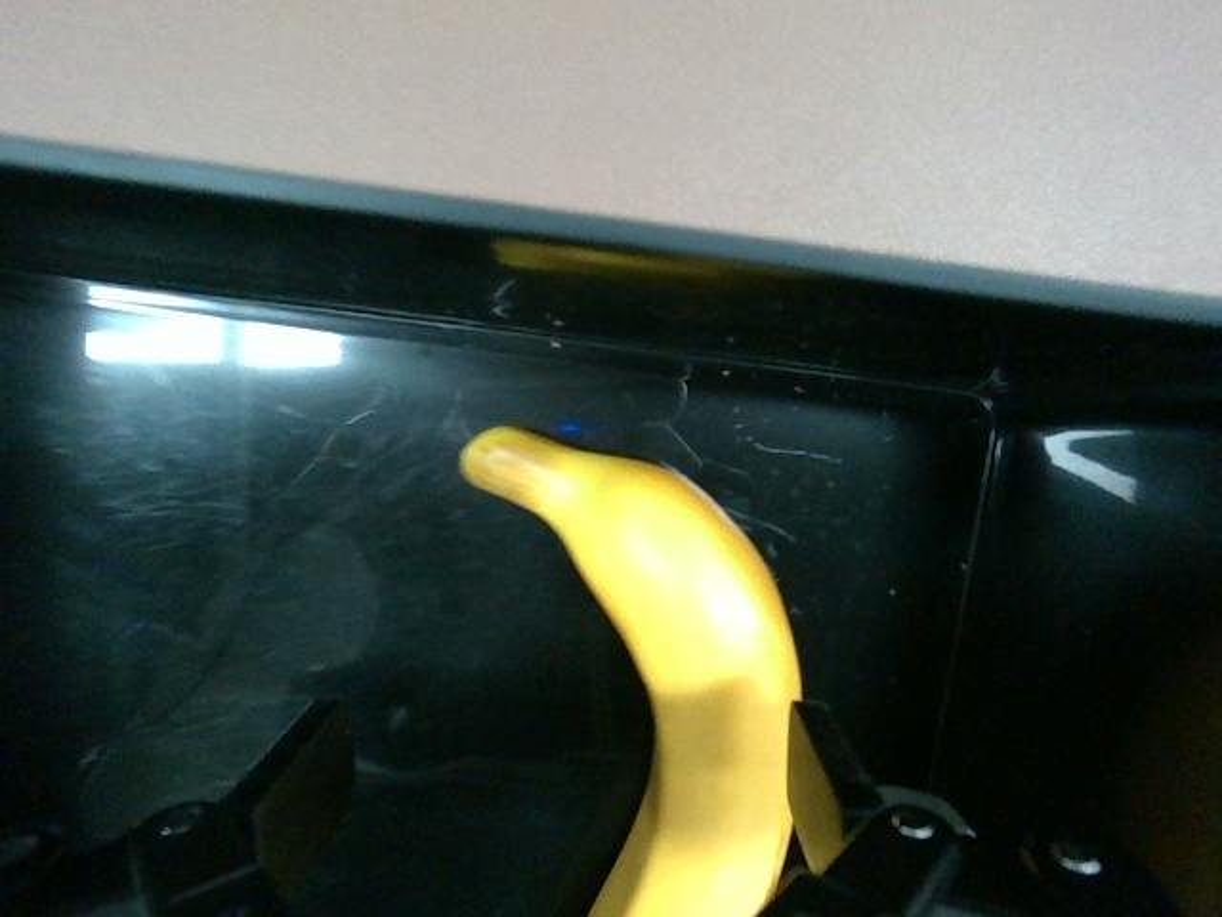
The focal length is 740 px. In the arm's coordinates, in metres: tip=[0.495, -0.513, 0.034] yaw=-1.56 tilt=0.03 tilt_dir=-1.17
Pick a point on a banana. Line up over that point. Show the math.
Banana: pixel (697, 669)
Where the gripper would land: (574, 686)
Error right in the image ≈ 0.028 m
Error up in the image ≈ 0.019 m
Image right, in the arm's axes = (cos(yaw), sin(yaw)) = (cos(-1.56), sin(-1.56)) = (0.011, -1.000)
Image up, in the arm's axes = (-sin(yaw), cos(yaw)) = (1.000, 0.011)
Move = error right × image right + error up × image up = 0.028 × (0.011, -1.000) + 0.019 × (1.000, 0.011) = (0.019, -0.028) m
Goal = tip + move = (0.495, -0.513) + (0.019, -0.028) = (0.514, -0.541) m
Distance to move = √(0.019² + (-0.028)²) = 0.034 m
Lined up before the move (within 0.02 m)? 0.034 ≥ 0.02, so no
